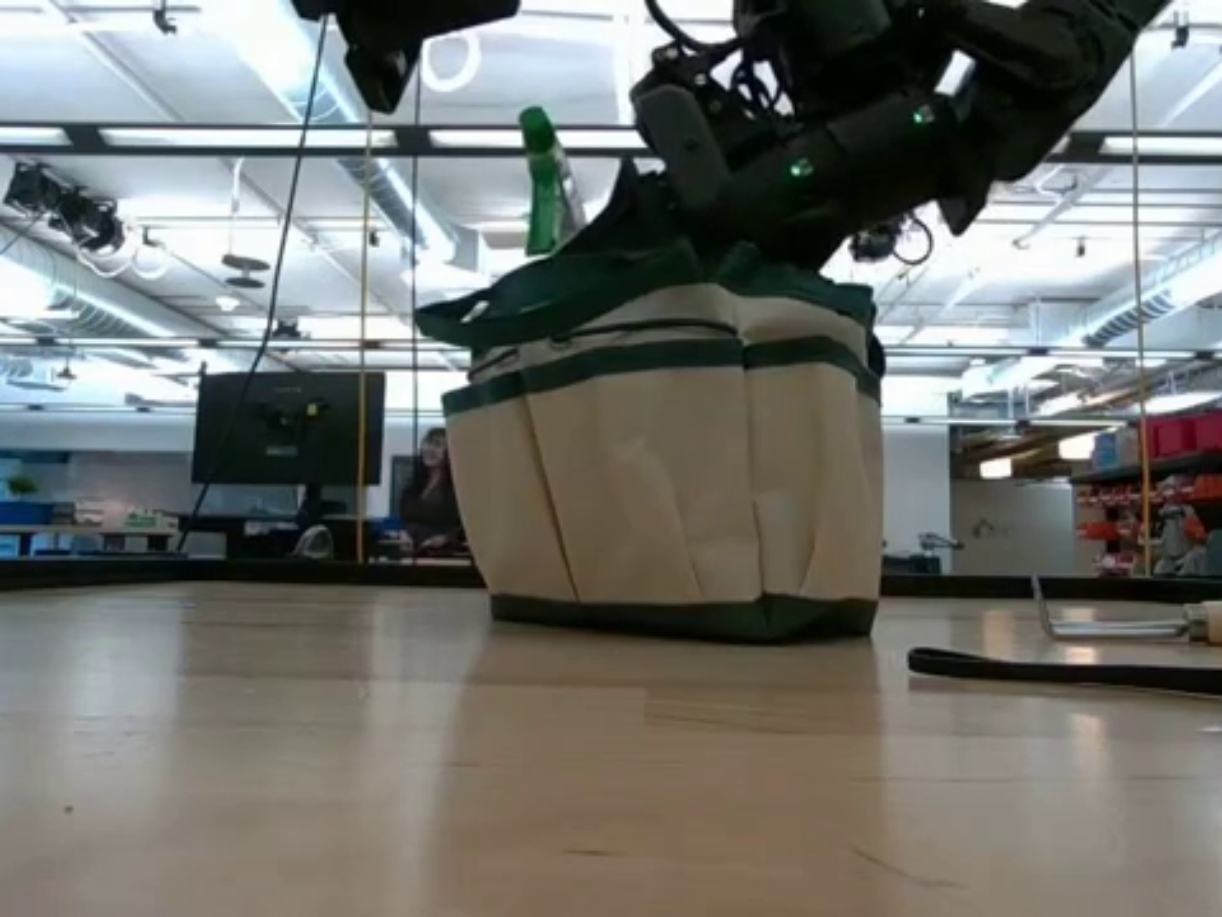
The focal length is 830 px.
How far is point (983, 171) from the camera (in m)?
0.378
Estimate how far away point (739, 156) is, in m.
0.382
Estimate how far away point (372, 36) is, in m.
0.409
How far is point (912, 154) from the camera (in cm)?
37.1
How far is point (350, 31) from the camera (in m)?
0.421
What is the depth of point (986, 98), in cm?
37.0
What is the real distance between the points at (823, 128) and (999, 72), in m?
0.078
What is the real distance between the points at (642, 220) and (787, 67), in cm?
11.1
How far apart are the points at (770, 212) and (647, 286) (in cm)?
6.6
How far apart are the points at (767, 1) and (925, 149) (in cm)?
10.6
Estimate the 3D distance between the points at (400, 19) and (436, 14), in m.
0.018
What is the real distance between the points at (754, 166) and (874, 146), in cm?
5.3
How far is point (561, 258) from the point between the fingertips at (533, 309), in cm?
4.0
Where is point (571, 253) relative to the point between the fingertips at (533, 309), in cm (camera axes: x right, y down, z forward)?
2.1, -1.9, -3.4
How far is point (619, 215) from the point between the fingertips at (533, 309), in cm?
6.8
